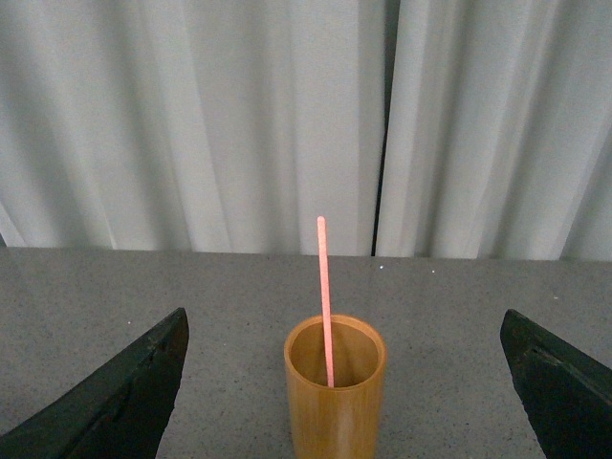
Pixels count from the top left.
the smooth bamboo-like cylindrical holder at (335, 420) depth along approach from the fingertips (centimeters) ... 9.8
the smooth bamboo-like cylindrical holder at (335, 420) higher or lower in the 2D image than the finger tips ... lower
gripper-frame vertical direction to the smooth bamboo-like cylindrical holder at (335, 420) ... down
